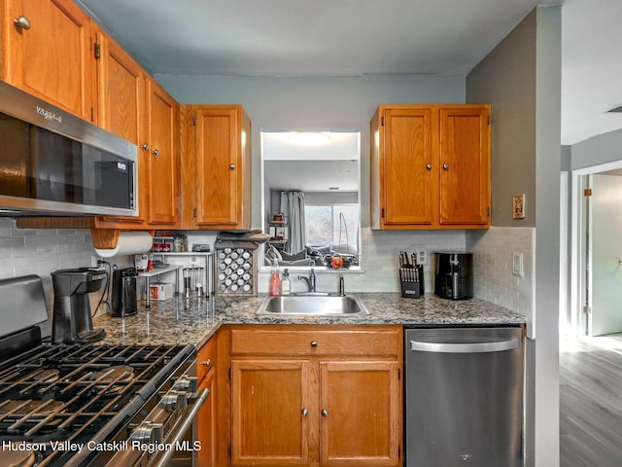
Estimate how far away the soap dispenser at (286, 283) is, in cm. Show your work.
Endpoints: (286, 268), (286, 295)
Actual span ≈ 19.5 cm
Span in pixels = 295 - 268 = 27 px
Focal length ≈ 340 px
Depth = focal length × actual span / span in pixels = 340 × 19.5 / 27 = 245.6 cm
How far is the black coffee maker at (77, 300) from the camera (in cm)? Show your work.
Endpoints: (79, 267), (79, 342)
Actual span ≈ 32.2 cm
Span in pixels = 342 - 267 = 75 px
Depth = focal length × actual span / span in pixels = 340 × 32.2 / 75 = 146.0 cm
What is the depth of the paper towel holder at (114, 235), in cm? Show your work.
Endpoints: (91, 237), (152, 237)
Actual span ≈ 29.9 cm
Span in pixels = 152 - 91 = 61 px
Depth = focal length × actual span / span in pixels = 340 × 29.9 / 61 = 166.7 cm
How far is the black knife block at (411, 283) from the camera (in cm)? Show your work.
Endpoints: (411, 265), (411, 298)
Actual span ≈ 23.2 cm
Span in pixels = 298 - 265 = 33 px
Depth = focal length × actual span / span in pixels = 340 × 23.2 / 33 = 239.0 cm
